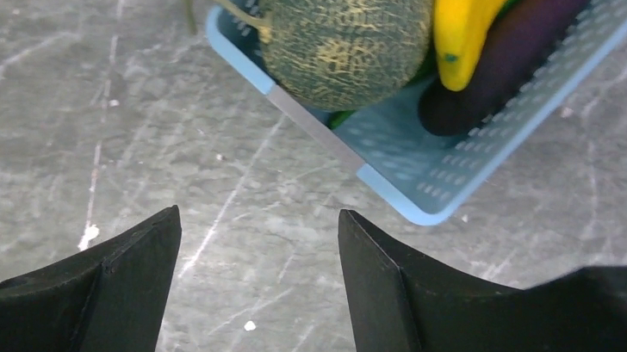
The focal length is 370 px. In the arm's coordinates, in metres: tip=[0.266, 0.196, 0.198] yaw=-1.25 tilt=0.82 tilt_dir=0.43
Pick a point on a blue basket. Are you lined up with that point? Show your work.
Blue basket: at (423, 170)
Spot straight below the gripper: (293, 178)
Error right in the picture ≈ 0.113 m
Error up in the picture ≈ 0.008 m
Picture right, in the arm's axes = (cos(yaw), sin(yaw)) = (cos(-1.25), sin(-1.25)) = (0.315, -0.949)
Picture up, in the arm's axes = (-sin(yaw), cos(yaw)) = (0.949, 0.315)
Move = error right × picture right + error up × picture up = 0.113 × (0.315, -0.949) + 0.008 × (0.949, 0.315) = (0.043, -0.105) m
Target = tip + move = (0.266, 0.196) + (0.043, -0.105) = (0.309, 0.091) m
Distance to move = √(0.043² + (-0.105)²) = 0.113 m
Lined up (within 0.02 m)? 0.113 ≥ 0.02, so no
